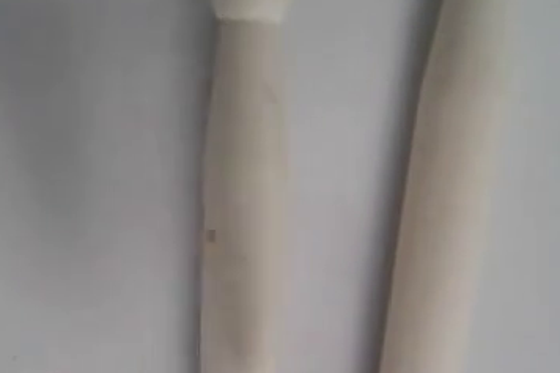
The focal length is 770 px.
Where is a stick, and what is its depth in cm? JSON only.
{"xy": [464, 85], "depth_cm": 14.0}
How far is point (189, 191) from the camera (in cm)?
13.9
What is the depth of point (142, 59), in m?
0.13
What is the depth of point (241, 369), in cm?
15.0
